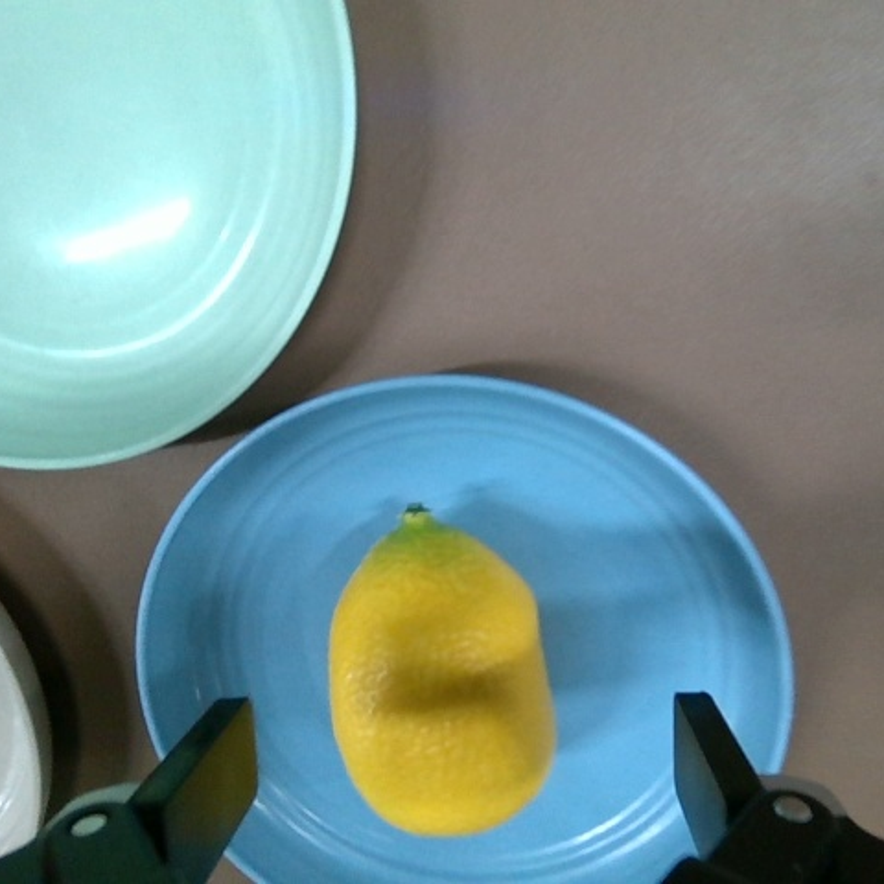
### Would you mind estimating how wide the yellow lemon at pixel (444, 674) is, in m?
About 0.055 m.

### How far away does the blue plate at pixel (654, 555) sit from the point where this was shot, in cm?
About 21.2 cm.

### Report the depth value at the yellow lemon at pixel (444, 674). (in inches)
About 6.6 in.

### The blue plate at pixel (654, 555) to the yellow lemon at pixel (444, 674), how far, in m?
About 0.076 m.

